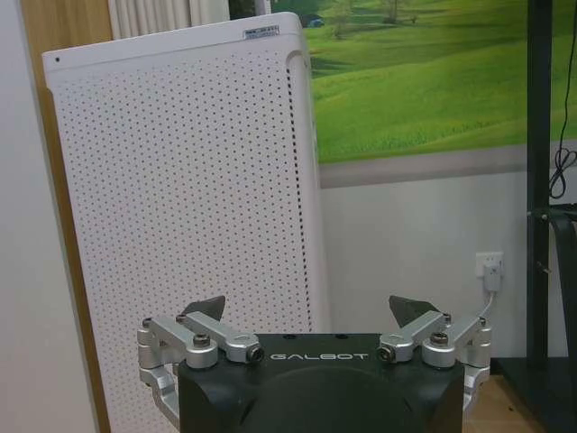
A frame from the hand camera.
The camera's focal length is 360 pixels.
### Say the depth of the wall socket at (491,269). (Unit: centimetres) Tell me briefly.
The wall socket at (491,269) sits about 113.5 centimeters away.

### Estimate the distance between the camera and the appliance at (181,199). (Unit: centimetres) Tell me briefly.
It's 74.9 centimeters away.

### Between the point at (201,33) and the point at (553,237), how much farther out is the latter, in centimetres? Tell me briefly.
41.7 centimeters, approximately.

### Of the two, the point at (31,313) and the point at (485,402), which one is farther back? Tell me briefly.
the point at (485,402)

### More than 230 centimeters between the camera and the point at (515,140)? Write 1 for yes and 0 for no.
0

### The point at (164,137) is how far from the camera, in centimetres? Tell me briefly.
Roughly 73.3 centimeters.

### distance from the wall socket at (491,269) to the appliance at (181,199), in centimetres? Tell me briefly.
98.4 centimeters

### Estimate the distance between the camera and the point at (217,187). (Unit: centimetres) Tell me briefly.
73.2 centimeters or so.

